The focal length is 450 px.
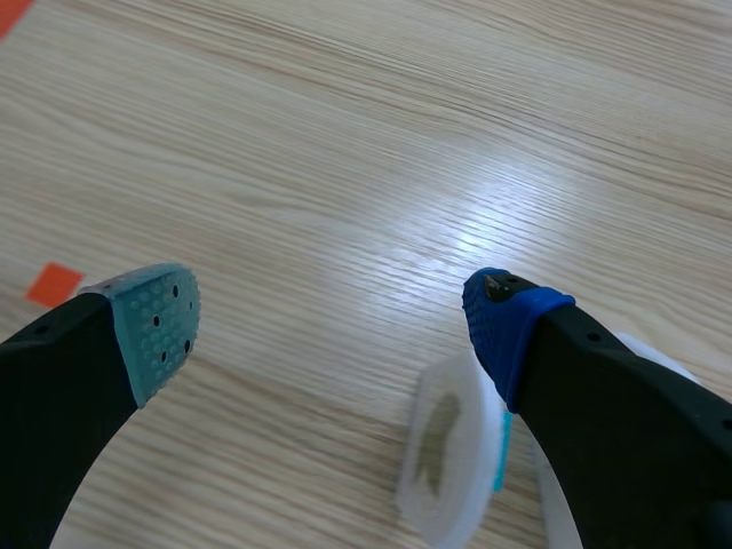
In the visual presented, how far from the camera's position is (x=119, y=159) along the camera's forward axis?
0.234 metres

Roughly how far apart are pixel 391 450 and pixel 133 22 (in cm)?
28.2

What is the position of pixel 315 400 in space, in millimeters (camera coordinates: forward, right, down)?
(206, -27, 59)

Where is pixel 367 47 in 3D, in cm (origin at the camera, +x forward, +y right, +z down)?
(27.4, -0.3, -13.9)

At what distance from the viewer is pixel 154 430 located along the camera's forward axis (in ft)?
0.641

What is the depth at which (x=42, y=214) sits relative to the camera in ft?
0.725

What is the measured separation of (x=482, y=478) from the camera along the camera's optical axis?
12.5 centimetres

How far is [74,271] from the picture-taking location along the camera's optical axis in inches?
8.41

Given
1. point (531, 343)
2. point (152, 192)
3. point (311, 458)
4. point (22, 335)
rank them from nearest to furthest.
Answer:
point (22, 335), point (531, 343), point (311, 458), point (152, 192)

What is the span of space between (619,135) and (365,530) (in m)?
0.261

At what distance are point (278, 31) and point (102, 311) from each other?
0.242 metres

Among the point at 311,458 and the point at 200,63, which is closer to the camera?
the point at 311,458

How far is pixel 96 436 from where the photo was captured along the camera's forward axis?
0.089 m

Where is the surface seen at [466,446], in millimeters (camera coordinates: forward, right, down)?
(140, 29, 55)

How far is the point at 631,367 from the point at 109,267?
0.223 m

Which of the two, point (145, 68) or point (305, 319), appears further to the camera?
point (145, 68)

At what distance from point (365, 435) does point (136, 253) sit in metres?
0.142

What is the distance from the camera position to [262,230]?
23.0 cm

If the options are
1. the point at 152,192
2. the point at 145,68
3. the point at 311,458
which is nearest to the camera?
the point at 311,458

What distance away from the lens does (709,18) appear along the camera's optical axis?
311 mm

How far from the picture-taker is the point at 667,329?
0.768 feet

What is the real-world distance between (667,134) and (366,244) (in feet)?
0.671

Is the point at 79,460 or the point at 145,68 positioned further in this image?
the point at 145,68
